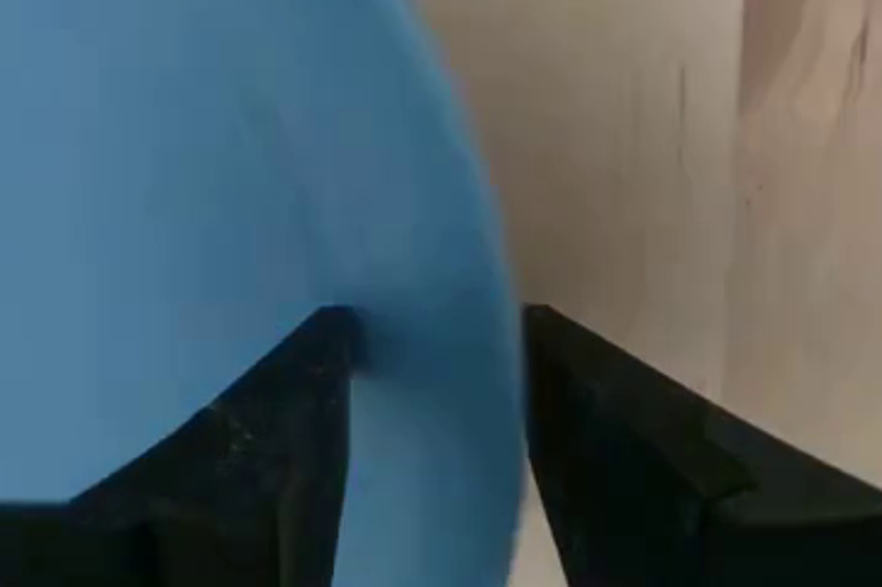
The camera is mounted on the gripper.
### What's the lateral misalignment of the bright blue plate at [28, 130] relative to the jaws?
Roughly 6.2 cm left.

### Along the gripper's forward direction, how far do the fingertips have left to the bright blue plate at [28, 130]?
About 2.0 cm along the axis.

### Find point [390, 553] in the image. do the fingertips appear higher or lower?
The fingertips are higher in the image.

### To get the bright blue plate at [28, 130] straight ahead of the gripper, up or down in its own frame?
The gripper should go up.

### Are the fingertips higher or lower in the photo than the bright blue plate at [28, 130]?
In the photo, the fingertips appear lower than the bright blue plate at [28, 130].

